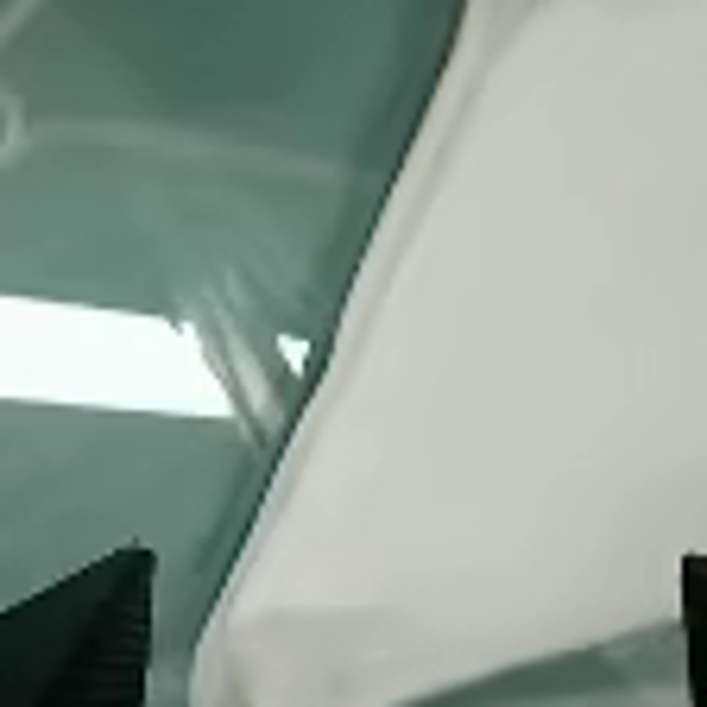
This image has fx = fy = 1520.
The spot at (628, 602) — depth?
around 38 centimeters

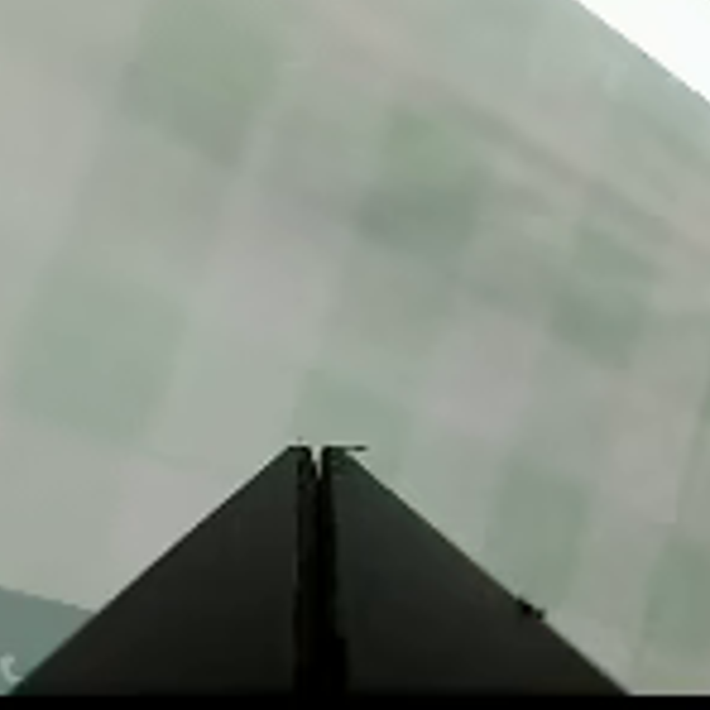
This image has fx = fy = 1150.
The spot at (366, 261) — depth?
around 32 centimeters

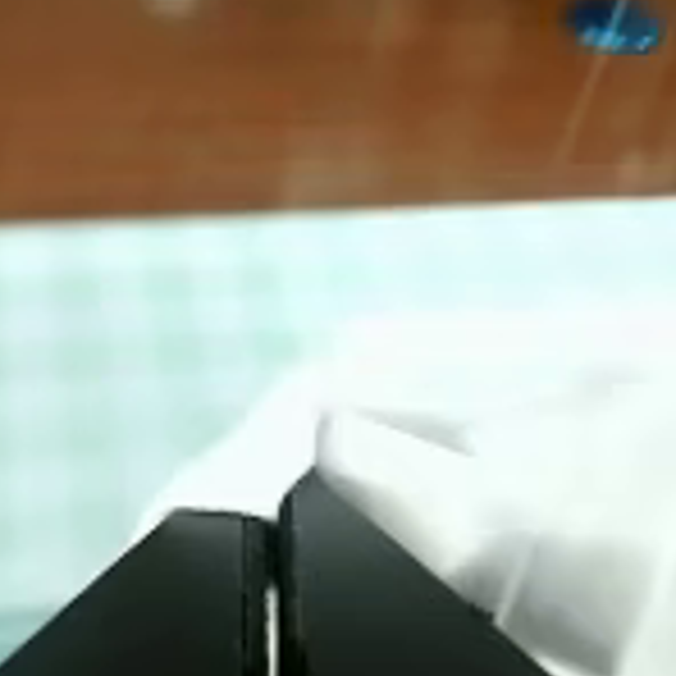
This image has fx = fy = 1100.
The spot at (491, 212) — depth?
around 103 centimeters

